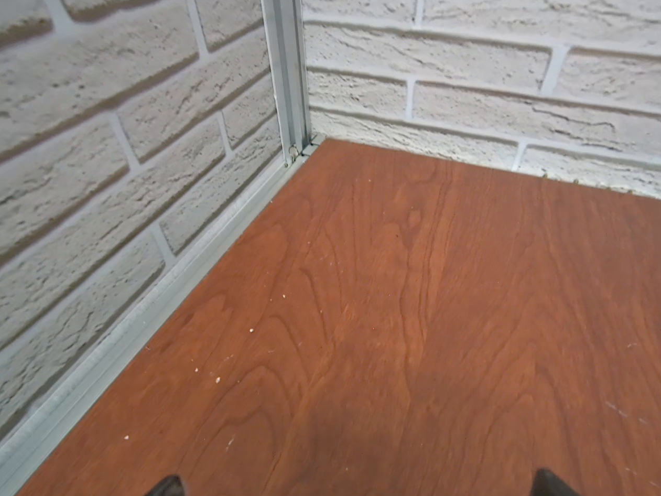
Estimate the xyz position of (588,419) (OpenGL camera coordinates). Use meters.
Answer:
(0.158, -0.098, -0.194)

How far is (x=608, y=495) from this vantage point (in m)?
0.165

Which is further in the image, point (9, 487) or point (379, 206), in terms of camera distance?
point (379, 206)

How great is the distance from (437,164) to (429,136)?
0.189 ft

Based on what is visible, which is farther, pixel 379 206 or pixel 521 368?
pixel 379 206

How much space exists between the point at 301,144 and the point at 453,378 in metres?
0.356

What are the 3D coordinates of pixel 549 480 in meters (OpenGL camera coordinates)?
(0.056, -0.055, -0.080)

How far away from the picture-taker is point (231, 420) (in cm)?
21.3

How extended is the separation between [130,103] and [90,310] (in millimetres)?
151

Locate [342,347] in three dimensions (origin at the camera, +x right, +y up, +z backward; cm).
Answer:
(0.9, -6.6, -24.3)

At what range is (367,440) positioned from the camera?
19.7 centimetres

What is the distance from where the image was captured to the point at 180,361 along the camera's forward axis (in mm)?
245

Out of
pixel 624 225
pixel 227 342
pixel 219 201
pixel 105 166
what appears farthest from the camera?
pixel 219 201

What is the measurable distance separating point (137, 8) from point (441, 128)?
0.311 meters

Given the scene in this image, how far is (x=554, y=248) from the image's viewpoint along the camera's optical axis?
0.300 metres

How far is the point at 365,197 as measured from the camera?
1.205 ft

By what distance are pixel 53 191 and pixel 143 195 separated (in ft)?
0.229

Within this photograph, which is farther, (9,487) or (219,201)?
(219,201)

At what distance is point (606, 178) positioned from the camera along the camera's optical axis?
380mm

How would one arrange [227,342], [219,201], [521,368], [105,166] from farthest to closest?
[219,201] → [105,166] → [227,342] → [521,368]

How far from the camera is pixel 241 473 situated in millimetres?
190

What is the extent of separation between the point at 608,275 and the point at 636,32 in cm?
21.1

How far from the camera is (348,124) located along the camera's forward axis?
480 mm
